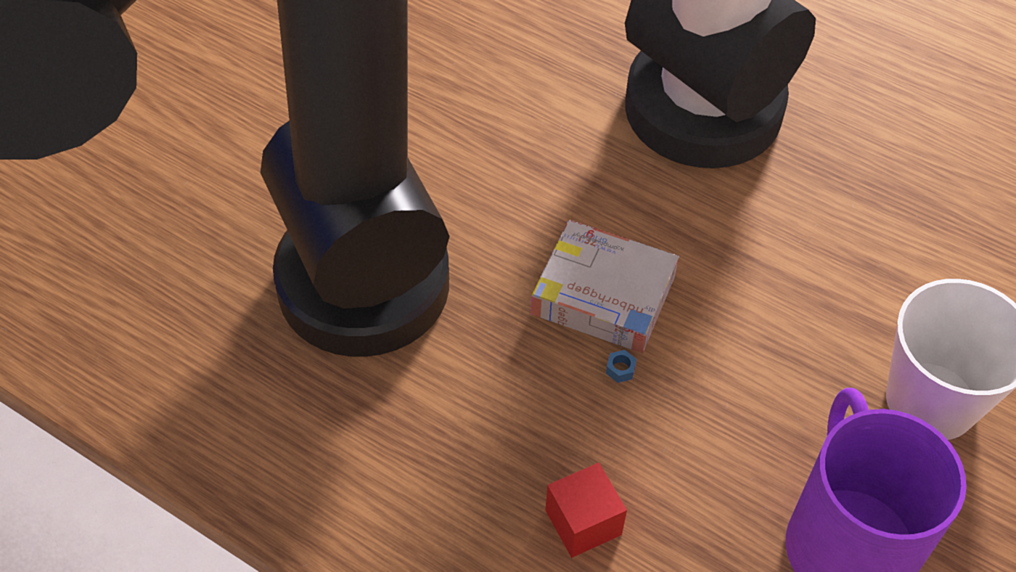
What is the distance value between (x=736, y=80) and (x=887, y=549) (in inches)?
14.27

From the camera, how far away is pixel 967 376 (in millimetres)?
931

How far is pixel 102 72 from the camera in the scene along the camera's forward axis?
0.612 meters

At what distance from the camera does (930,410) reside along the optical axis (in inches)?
34.41

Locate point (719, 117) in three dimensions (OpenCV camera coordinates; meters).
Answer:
(0.166, -0.132, 1.034)

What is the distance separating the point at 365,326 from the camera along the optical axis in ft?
3.009

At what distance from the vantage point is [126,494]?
1602mm

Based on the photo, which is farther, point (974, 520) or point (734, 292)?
point (734, 292)

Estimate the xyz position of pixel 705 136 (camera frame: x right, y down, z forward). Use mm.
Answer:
(153, -116, 1023)

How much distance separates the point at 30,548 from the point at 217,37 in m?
0.750

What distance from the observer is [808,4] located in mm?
1160

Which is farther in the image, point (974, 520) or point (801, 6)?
point (801, 6)

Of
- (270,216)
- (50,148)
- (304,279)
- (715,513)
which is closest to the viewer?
(50,148)

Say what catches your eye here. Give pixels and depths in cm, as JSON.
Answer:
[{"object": "box", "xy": [604, 285], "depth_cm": 95.1}, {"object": "nut", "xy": [621, 358], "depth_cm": 94.0}]

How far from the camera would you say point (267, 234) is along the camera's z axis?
39.57 inches

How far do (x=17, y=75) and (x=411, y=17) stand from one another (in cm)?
58.4

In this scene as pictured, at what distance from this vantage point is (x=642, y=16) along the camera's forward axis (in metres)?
0.996

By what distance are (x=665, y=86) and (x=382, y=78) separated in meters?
0.347
